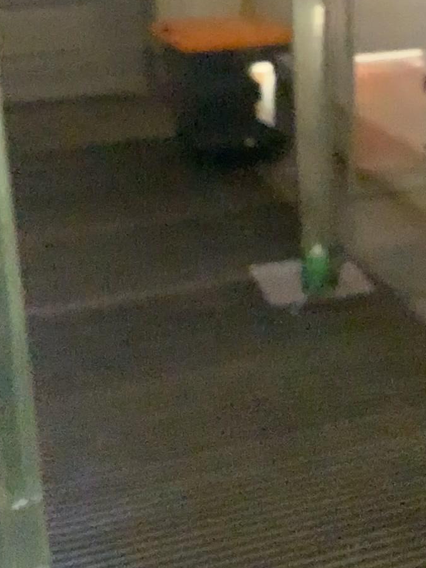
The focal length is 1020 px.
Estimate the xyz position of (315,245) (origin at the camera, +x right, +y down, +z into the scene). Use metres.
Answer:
(0.41, -0.15, 4.09)

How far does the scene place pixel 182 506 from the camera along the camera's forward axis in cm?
261

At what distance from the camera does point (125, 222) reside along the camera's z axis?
4604mm

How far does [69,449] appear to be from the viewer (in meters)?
2.86

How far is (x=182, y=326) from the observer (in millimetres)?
3578

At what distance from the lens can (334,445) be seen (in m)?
2.84

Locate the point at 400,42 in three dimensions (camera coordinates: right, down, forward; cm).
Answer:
(82, -105, 435)

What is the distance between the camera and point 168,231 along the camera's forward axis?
14.6ft

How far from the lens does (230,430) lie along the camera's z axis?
2.94 metres

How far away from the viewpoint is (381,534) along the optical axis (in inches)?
97.2

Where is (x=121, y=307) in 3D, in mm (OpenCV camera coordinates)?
(-329, 83, 3731)

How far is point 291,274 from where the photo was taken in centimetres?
373
